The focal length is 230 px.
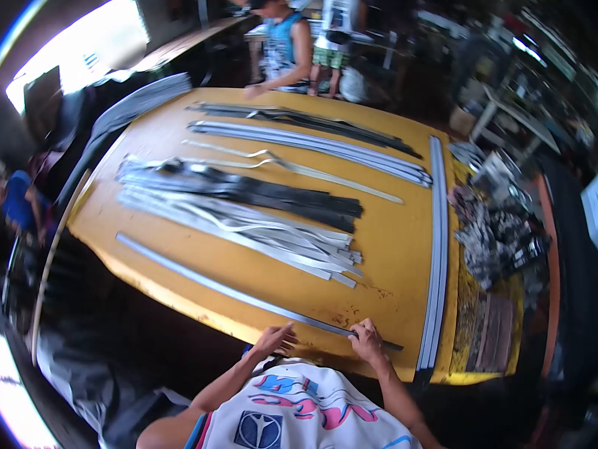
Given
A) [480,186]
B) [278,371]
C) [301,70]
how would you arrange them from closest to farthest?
1. [278,371]
2. [480,186]
3. [301,70]

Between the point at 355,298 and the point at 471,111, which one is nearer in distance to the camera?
the point at 355,298

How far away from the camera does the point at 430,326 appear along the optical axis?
592 millimetres

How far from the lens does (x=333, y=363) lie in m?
0.591

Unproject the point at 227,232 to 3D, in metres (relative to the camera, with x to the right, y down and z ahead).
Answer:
(-0.242, 0.024, 0.751)

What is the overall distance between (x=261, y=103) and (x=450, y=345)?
134.9 cm

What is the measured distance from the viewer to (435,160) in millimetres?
915

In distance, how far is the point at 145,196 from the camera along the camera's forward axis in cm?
84.2

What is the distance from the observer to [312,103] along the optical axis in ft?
3.580

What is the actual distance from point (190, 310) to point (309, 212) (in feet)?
1.746

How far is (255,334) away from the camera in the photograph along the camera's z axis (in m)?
0.627

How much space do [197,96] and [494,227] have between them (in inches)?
66.75

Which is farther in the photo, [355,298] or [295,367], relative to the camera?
[355,298]

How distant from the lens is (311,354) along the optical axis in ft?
2.003

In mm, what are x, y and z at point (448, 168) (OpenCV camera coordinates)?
(702, -276, 900)

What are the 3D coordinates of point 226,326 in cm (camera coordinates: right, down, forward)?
(-23.5, 32.1, 65.4)

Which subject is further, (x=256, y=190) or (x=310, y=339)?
(x=256, y=190)

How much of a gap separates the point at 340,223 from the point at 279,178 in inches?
11.09

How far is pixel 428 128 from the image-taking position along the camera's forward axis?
1.024 m

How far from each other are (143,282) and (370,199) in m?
0.921

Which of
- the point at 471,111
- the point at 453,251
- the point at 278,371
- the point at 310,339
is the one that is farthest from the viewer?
the point at 471,111

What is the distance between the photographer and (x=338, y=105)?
1083 millimetres

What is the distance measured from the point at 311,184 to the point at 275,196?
0.141m
